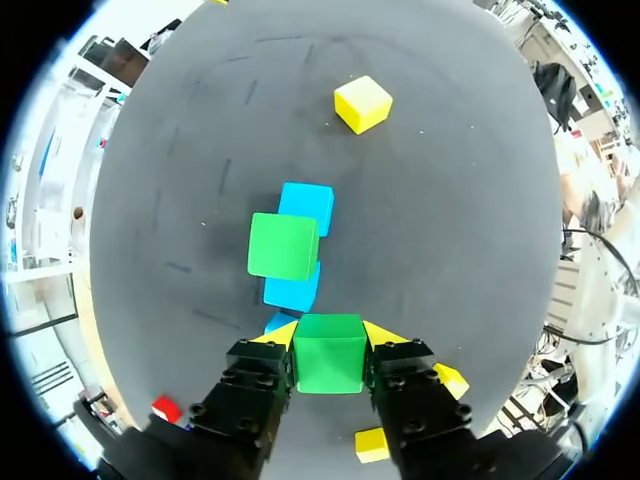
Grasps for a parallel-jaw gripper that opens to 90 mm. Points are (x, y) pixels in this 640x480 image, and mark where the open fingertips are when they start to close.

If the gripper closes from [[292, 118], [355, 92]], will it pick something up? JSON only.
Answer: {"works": false, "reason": "finger_hits_object"}

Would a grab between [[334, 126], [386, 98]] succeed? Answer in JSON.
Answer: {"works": true}

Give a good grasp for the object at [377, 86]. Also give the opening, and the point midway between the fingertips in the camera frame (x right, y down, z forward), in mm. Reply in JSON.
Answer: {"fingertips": [[324, 139], [392, 89]], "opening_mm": 80, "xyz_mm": [25, -105, 141]}

